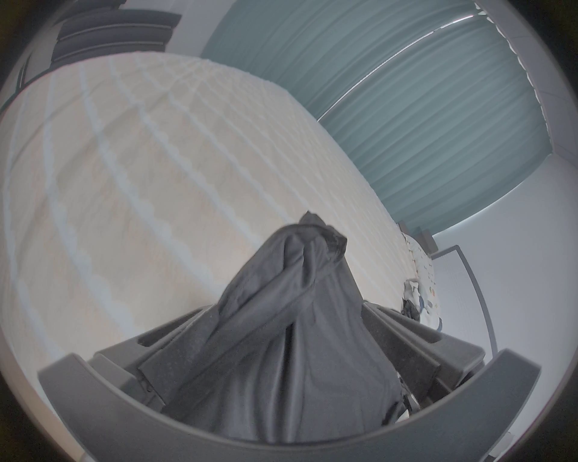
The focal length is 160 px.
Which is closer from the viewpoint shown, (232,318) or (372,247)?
(232,318)

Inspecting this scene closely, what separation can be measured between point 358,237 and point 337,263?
20.1cm

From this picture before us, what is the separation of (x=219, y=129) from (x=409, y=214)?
71.66 inches

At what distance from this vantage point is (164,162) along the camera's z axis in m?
0.147

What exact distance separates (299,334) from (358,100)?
157.8 cm

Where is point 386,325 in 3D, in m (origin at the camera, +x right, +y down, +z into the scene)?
(0.049, 0.047, 0.062)

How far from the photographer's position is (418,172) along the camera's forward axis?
1.123m

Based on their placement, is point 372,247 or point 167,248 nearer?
point 167,248

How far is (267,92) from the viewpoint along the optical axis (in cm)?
57.5

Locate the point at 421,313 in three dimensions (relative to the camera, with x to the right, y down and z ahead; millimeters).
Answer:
(482, 297, 412)

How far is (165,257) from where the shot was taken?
0.117m

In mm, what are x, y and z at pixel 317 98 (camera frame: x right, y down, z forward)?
(256, -1146, 1089)

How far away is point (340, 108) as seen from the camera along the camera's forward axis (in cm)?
109.0

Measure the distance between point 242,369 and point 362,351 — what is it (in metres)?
0.227

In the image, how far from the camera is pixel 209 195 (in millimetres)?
175

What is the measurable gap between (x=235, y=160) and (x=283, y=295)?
0.212 metres

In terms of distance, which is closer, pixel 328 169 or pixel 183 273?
pixel 183 273

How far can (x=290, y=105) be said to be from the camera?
0.686 meters

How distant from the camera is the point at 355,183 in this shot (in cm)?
73.6

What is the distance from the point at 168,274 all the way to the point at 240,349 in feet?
0.298

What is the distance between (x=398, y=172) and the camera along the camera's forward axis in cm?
121.0

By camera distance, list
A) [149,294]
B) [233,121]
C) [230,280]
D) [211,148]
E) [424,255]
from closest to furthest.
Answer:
[149,294] → [230,280] → [211,148] → [233,121] → [424,255]

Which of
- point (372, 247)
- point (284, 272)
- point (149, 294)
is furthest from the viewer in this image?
point (372, 247)
